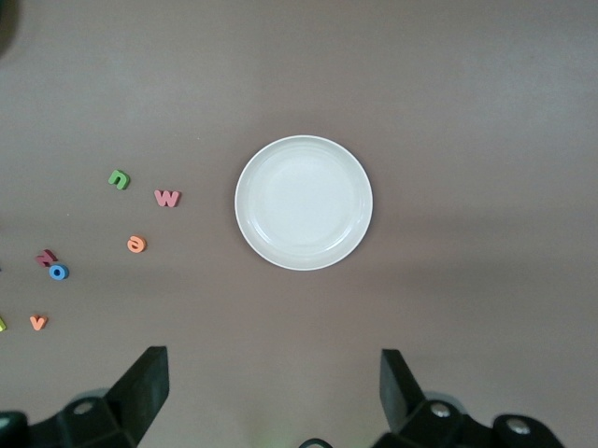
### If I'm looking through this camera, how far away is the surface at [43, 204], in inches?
21.9 in from the camera.

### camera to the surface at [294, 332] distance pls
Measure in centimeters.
Looks like 59.9 cm.

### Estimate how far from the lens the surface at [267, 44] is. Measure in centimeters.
Looks like 49.7 cm.

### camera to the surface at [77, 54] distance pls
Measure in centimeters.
I'd estimate 50.5 cm.

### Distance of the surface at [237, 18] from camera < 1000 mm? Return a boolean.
True

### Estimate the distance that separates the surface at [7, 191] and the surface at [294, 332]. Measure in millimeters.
499 mm

